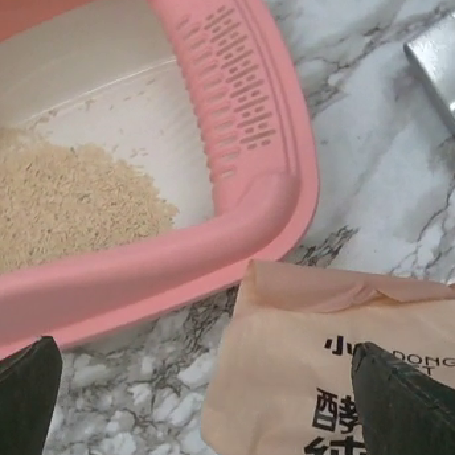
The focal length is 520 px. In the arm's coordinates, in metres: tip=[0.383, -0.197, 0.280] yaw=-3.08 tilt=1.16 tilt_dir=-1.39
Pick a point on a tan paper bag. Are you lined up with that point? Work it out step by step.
Tan paper bag: at (279, 413)
Going straight down, the gripper lands at: (269, 386)
Error right in the image ~ 0.005 m
Error up in the image ~ -0.012 m
Image right, in the arm's axes = (cos(yaw), sin(yaw)) = (cos(-3.08), sin(-3.08)) = (-0.998, -0.062)
Image up, in the arm's axes = (-sin(yaw), cos(yaw)) = (0.062, -0.998)
Move = error right * image right + error up * image up = 0.005 * (-0.998, -0.062) + (-0.012) * (0.062, -0.998) = (-0.006, 0.012) m
Target = tip + move = (0.383, -0.197) + (-0.006, 0.012) = (0.377, -0.185) m
Distance to move = sqrt((-0.006)**2 + 0.012**2) = 0.013 m
Lined up (within 0.02 m)? 0.013 < 0.02, so yes
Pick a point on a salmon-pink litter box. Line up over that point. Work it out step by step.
Salmon-pink litter box: at (15, 52)
Going straight down, the gripper lands at: (269, 386)
Error right in the image ~ -0.236 m
Error up in the image ~ 0.304 m
Image right, in the arm's axes = (cos(yaw), sin(yaw)) = (cos(-3.08), sin(-3.08)) = (-0.998, -0.062)
Image up, in the arm's axes = (-sin(yaw), cos(yaw)) = (0.062, -0.998)
Move = error right * image right + error up * image up = -0.236 * (-0.998, -0.062) + 0.304 * (0.062, -0.998) = (0.254, -0.289) m
Target = tip + move = (0.383, -0.197) + (0.254, -0.289) = (0.637, -0.486) m
Distance to move = sqrt(0.254**2 + (-0.289)**2) = 0.385 m
Lined up already (within 0.02 m)? 0.385 >= 0.02, so no
